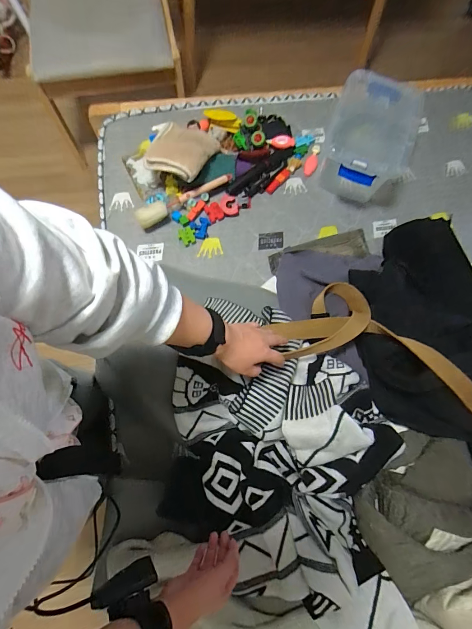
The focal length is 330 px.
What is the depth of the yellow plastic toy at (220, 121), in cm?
93.4
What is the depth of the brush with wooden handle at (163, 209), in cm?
86.7
